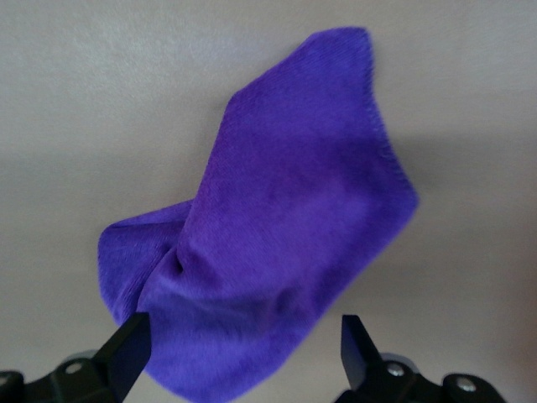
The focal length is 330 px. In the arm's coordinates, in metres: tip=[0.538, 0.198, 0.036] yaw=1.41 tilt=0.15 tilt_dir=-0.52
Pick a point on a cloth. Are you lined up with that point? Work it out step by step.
Cloth: at (233, 269)
Going straight down, the gripper lands at: (251, 308)
Offset right in the picture ~ -0.007 m
Offset up in the picture ~ 0.026 m
Picture right, in the arm's axes = (cos(yaw), sin(yaw)) = (cos(1.41), sin(1.41)) = (0.160, 0.987)
Picture up, in the arm's axes = (-sin(yaw), cos(yaw)) = (-0.987, 0.160)
Move = offset right * picture right + offset up * picture up = -0.007 * (0.160, 0.987) + 0.026 * (-0.987, 0.160) = (-0.027, -0.003) m
Target = tip + move = (0.538, 0.198) + (-0.027, -0.003) = (0.511, 0.195) m
Length of the move = sqrt((-0.027)**2 + (-0.003)**2) = 0.027 m
Lined up (within 0.02 m)? 0.027 >= 0.02, so no
